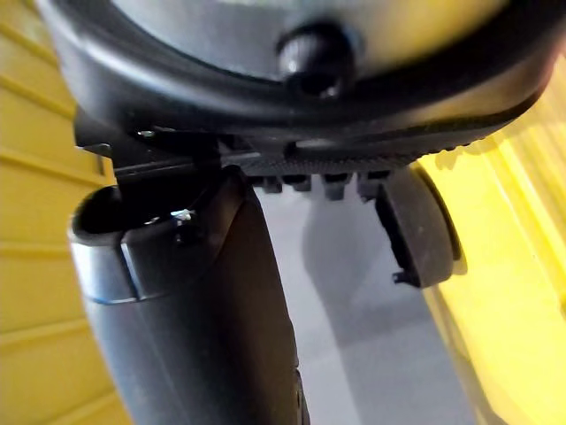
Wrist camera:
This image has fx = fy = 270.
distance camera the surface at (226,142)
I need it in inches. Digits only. 3.1
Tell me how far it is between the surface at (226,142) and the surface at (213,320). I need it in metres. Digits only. 0.048
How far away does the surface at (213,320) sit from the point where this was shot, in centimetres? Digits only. 5.7
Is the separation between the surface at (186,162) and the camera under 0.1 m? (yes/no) yes
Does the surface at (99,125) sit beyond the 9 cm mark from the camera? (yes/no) no
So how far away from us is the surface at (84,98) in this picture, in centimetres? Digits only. 6.0
